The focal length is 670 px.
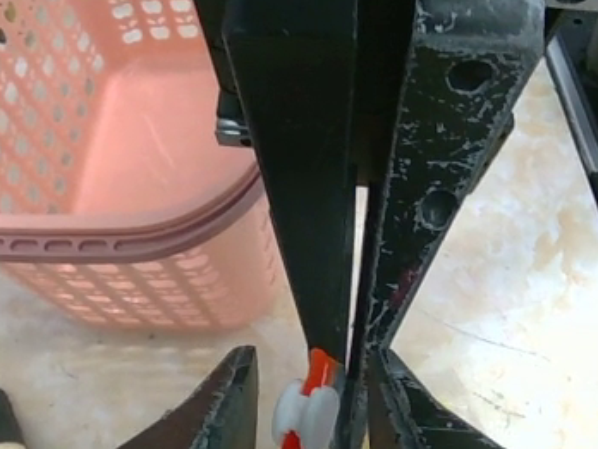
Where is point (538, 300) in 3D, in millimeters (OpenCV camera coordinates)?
(152, 48, 419)

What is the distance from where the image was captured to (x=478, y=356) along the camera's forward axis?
15.94 inches

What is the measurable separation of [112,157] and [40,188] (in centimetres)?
7.2

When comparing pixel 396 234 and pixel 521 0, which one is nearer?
pixel 521 0

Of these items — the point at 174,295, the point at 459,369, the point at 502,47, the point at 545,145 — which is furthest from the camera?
the point at 545,145

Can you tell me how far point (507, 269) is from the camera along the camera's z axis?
1.419 ft

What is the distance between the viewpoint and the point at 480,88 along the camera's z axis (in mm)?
115

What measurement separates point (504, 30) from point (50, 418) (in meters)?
0.392

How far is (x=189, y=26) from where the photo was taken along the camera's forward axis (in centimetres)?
52.8

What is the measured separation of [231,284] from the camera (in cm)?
36.2

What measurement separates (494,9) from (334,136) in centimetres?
3.5

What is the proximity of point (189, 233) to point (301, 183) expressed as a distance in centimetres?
14.3

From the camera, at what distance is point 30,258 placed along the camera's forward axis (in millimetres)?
275

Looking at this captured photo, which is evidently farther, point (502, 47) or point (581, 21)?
point (581, 21)

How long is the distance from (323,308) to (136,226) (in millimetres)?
138

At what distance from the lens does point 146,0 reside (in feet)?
1.683

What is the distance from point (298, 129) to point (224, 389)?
49 mm

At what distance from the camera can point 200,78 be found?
1.785ft

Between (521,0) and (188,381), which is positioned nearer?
(521,0)

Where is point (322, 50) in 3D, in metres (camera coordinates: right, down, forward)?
(0.004, -0.028, 0.111)

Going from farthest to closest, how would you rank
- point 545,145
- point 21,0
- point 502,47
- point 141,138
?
point 141,138
point 545,145
point 21,0
point 502,47

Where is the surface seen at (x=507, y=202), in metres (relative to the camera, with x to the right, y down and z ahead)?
(0.142, -0.015, 0.457)

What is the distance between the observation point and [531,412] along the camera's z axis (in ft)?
1.261
